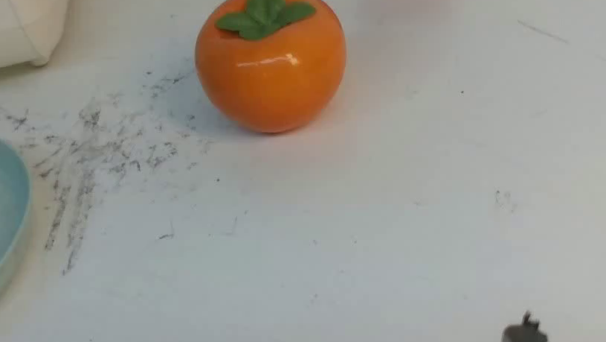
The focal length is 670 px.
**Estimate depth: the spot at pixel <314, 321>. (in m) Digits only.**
0.284

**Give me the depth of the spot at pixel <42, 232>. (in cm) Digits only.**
35.2

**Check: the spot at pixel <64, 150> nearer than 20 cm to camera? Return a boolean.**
False

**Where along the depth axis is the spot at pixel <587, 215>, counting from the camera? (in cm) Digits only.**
30.9

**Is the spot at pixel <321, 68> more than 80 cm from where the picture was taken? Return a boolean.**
False

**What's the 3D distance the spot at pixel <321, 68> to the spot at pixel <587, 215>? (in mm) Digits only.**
153

